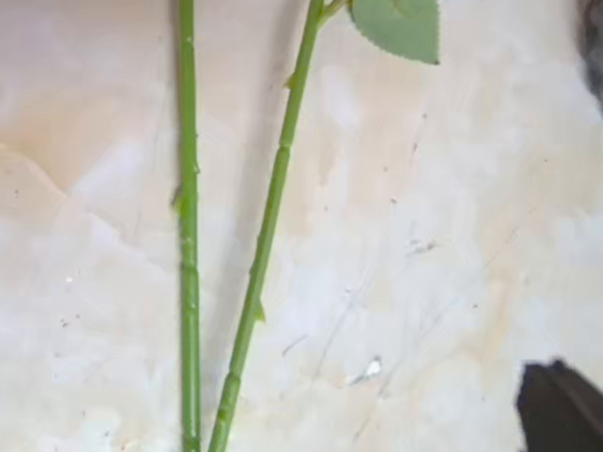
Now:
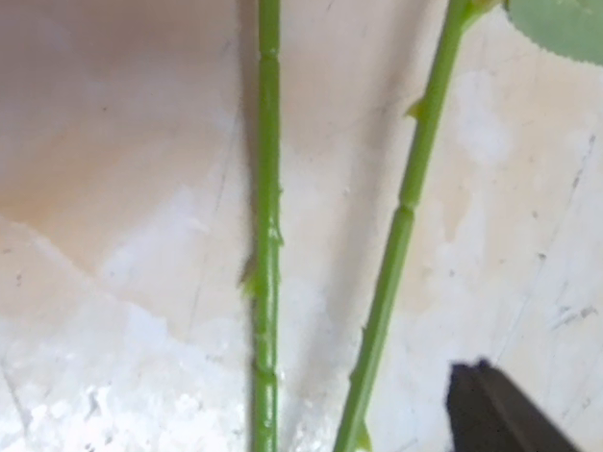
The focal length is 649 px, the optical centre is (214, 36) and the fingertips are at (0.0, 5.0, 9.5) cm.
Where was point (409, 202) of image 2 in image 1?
[285, 145]
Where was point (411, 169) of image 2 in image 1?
[286, 123]
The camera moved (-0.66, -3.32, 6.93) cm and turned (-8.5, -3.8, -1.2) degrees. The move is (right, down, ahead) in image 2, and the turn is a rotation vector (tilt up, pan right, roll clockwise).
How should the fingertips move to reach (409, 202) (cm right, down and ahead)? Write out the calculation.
Match in image 1: (285, 145)
Lens distortion: small
Without the rotation = (285, 145) rotated by (8.5, 3.8, 1.2) degrees = (326, 50)
Parallax in y = 50 - 202 = -152 px
Pixels from centre = 50 - 36 = 14 px
Depth = (focal length × move down - pixels from centre × move ahead) / parallax = (649 × (-3.32) - 14 × 6.93) / (-152) = (-2154.68 - 97.02) / (-152) = -2251.7 / (-152) = 14.8 cm
Right of the camera ≈ 4.4 cm
Down from the camera ≈ 3.5 cm
Offset = (right, down, depth) - fingertips = (4.4, 3.5, 14.8) - (0.0, 5.0, 9.5) = (4.4, -1.5, 5.3) cm
Between the fingers? no
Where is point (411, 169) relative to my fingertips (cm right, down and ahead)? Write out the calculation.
Match in image 1: (286, 123)
Lens distortion: small
Without the rotation = (286, 123) rotated by (8.5, 3.8, 1.2) degrees = (328, 28)
Parallax in y = 28 - 169 = -141 px
Pixels from centre = 28 - 36 = -8 px
Depth = (focal length × move down - pixels from centre × move ahead) / parallax = (649 × (-3.32) - (-8) × 6.93) / (-141) = (-2154.68 - (-55.44)) / (-141) = -2099.24 / (-141) = 14.9 cm
Right of the camera ≈ 4.5 cm
Down from the camera ≈ 2.8 cm
Offset = (right, down, depth) - fingertips = (4.5, 2.8, 14.9) - (0.0, 5.0, 9.5) = (4.5, -2.2, 5.4) cm
Between the fingers? no
